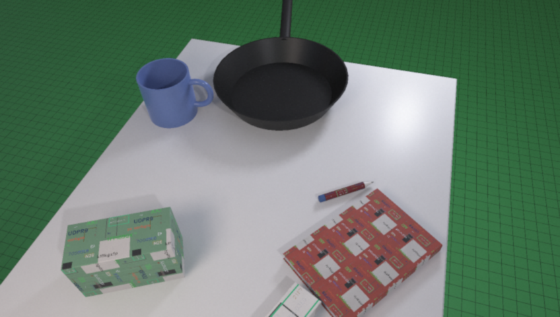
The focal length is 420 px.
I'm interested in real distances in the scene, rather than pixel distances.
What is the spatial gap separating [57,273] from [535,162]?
154.3cm

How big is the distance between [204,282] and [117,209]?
18.5 centimetres

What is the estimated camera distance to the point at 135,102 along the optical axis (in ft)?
5.912

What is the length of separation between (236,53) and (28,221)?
105.9 centimetres

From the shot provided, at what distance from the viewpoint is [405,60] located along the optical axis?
75.94 inches

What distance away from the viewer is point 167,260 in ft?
1.669

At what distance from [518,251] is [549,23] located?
138.7 cm

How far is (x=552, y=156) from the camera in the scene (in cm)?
152.2

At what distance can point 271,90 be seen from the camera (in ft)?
2.579

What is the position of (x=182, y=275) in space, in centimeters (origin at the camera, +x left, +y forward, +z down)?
(12.5, 54.3, 15.1)

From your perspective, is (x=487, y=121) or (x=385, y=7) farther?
(x=385, y=7)

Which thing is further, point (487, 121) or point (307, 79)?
point (487, 121)

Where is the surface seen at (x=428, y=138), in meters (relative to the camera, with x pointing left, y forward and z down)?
(-0.245, 0.697, -0.033)

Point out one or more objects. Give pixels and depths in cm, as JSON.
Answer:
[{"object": "box", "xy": [123, 251], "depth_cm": 49.1}, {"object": "pen", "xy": [343, 191], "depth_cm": 61.9}, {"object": "mug", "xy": [172, 100], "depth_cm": 69.0}, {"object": "pan", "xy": [280, 79], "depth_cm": 80.6}]

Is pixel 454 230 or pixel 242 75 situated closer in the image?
pixel 242 75

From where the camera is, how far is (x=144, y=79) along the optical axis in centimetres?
72.4

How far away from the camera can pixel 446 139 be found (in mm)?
694

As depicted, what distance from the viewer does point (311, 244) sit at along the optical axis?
0.559 metres
